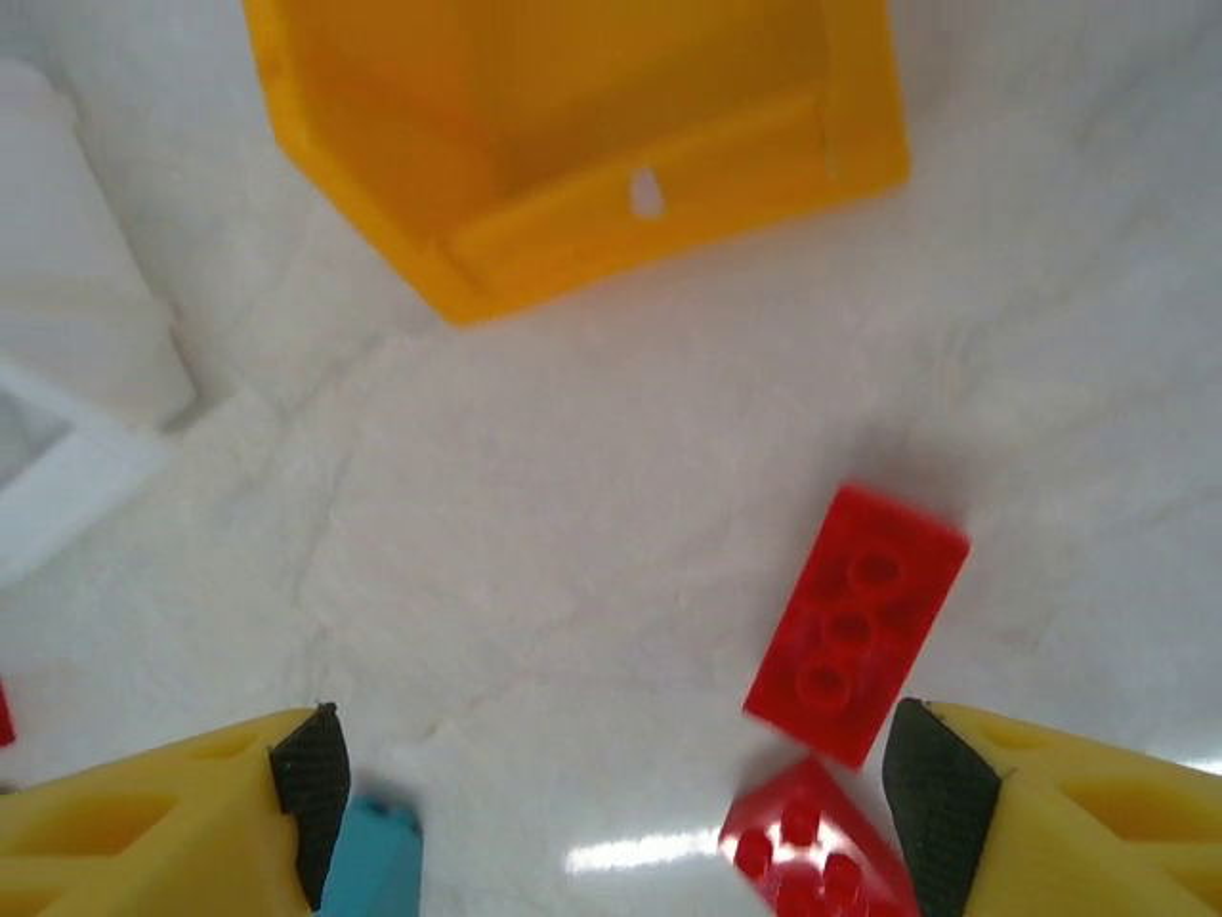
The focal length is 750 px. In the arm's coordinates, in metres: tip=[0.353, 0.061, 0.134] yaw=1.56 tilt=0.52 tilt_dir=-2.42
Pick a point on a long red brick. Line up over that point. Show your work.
Long red brick: pixel (856, 625)
Going straight down, the gripper lands at: (772, 553)
Gap right in the picture ~ 0.023 m
Gap up in the picture ~ -0.012 m
Picture right, in the arm's axes = (cos(yaw), sin(yaw)) = (cos(1.56), sin(1.56)) = (0.011, 1.000)
Picture up, in the arm's axes = (-sin(yaw), cos(yaw)) = (-1.000, 0.011)
Move = gap right * picture right + gap up * picture up = 0.023 * (0.011, 1.000) + (-0.012) * (-1.000, 0.011) = (0.012, 0.023) m
Goal = tip + move = (0.353, 0.061) + (0.012, 0.023) = (0.365, 0.084) m
Length of the move = sqrt(0.012**2 + 0.023**2) = 0.026 m
Lined up before the move (within 0.02 m)? 0.026 >= 0.02, so no
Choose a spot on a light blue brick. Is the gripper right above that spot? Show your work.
Light blue brick: pixel (373, 860)
Going straight down, the gripper lands at: (772, 553)
Gap right in the picture ~ -0.129 m
Gap up in the picture ~ -0.110 m
Picture right, in the arm's axes = (cos(yaw), sin(yaw)) = (cos(1.56), sin(1.56)) = (0.011, 1.000)
Picture up, in the arm's axes = (-sin(yaw), cos(yaw)) = (-1.000, 0.011)
Move = gap right * picture right + gap up * picture up = -0.129 * (0.011, 1.000) + (-0.110) * (-1.000, 0.011) = (0.109, -0.130) m
Goal = tip + move = (0.353, 0.061) + (0.109, -0.130) = (0.462, -0.069) m
Length of the move = sqrt(0.109**2 + (-0.130)**2) = 0.170 m
Lined up (within 0.02 m)? 0.170 >= 0.02, so no
